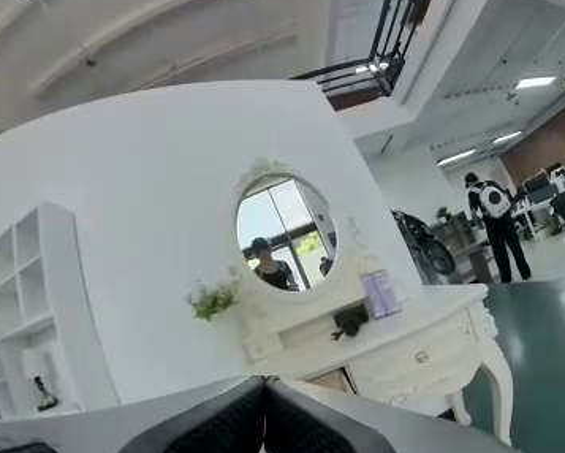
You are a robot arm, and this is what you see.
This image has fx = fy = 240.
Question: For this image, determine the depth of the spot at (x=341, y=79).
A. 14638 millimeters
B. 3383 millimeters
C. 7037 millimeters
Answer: B. 3383 millimeters

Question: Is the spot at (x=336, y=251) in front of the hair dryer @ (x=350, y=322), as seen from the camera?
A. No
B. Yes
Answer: A. No

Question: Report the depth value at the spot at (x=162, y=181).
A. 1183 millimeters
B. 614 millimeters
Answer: A. 1183 millimeters

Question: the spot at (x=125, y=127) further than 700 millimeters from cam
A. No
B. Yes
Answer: B. Yes

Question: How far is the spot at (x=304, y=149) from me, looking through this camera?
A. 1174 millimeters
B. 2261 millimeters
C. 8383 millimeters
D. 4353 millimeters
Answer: A. 1174 millimeters

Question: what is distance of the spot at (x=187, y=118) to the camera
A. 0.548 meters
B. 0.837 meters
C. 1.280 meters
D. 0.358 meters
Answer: C. 1.280 meters

